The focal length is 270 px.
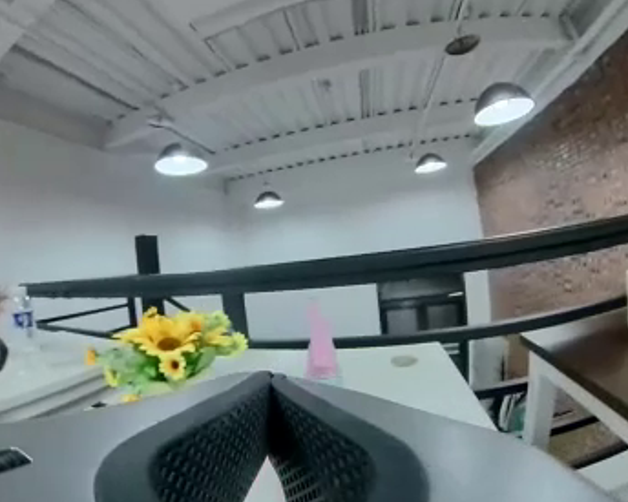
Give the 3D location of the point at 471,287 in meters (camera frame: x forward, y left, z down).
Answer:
(4.767, -2.867, 0.680)

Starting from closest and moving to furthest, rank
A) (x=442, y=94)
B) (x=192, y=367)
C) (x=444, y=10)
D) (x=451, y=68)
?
(x=192, y=367) → (x=444, y=10) → (x=451, y=68) → (x=442, y=94)

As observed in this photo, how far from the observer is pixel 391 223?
488.2 cm

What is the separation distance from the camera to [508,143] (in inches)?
139.69

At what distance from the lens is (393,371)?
508 millimetres

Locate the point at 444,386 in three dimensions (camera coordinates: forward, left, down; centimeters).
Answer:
(42.3, -21.8, 22.2)

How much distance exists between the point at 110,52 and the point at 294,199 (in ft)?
12.523

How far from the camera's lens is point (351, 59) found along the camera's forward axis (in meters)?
2.174

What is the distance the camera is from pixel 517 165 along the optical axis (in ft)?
11.260

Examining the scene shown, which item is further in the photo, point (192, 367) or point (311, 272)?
point (311, 272)

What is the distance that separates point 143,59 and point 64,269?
7.699 feet

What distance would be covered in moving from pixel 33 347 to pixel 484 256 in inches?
47.77

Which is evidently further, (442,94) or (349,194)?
(349,194)

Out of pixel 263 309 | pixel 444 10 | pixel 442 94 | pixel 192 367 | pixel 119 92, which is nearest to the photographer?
pixel 192 367

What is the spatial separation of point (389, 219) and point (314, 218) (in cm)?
135.0

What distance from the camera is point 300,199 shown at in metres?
5.100

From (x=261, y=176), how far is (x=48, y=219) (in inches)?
145.71

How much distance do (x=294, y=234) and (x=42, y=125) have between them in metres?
4.204

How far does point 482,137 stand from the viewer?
443.5 centimetres

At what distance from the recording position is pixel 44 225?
2.082m

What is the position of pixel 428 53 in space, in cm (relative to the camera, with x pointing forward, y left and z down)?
(213.4, -110.3, -177.6)

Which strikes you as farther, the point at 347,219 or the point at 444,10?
the point at 347,219

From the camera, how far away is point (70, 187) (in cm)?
236.1
